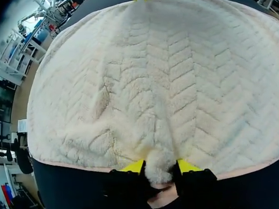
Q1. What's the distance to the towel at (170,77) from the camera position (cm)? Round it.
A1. 11 cm.

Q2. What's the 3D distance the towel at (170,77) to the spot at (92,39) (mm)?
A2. 146 mm.

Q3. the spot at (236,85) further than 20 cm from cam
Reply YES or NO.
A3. NO.

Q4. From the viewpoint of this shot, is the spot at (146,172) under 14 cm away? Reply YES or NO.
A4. YES.

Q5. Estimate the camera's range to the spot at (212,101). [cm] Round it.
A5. 9 cm.

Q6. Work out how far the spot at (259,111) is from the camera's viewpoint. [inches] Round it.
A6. 3 in.

